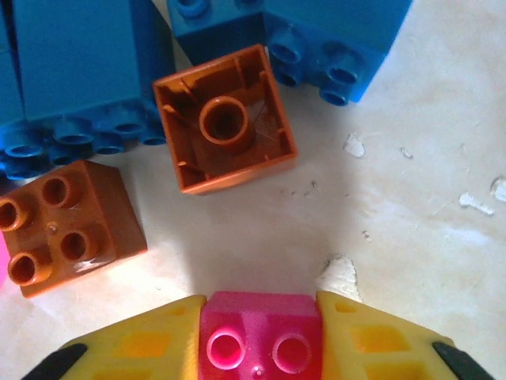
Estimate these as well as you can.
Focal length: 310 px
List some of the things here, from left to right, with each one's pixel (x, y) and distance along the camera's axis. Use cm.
brown toy block: [78, 218]; 8.8 cm
blue toy block: [88, 69]; 7.8 cm
blue toy block: [205, 30]; 8.8 cm
brown toy block: [225, 123]; 9.3 cm
blue toy block: [337, 47]; 7.4 cm

